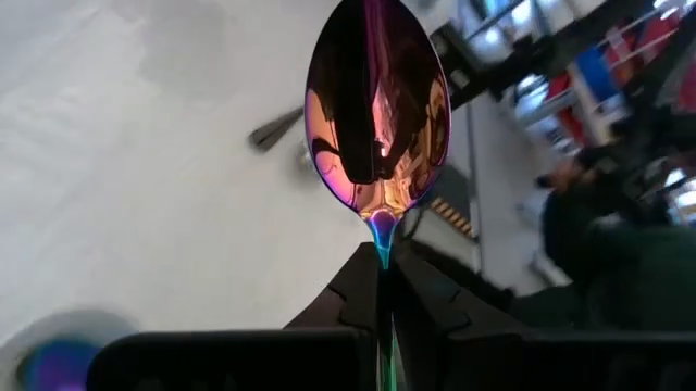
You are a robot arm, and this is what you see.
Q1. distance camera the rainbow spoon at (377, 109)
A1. roughly 95 mm

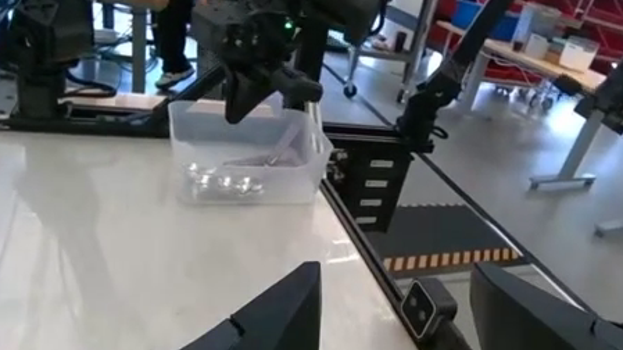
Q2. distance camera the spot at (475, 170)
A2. roughly 2871 mm

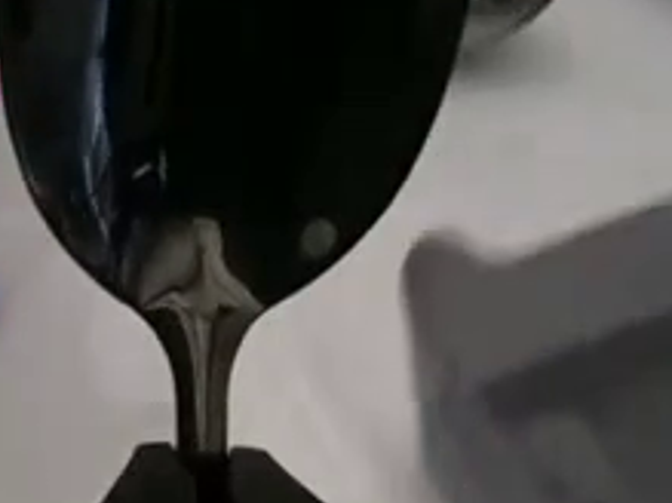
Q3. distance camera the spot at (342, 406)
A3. roughly 376 mm

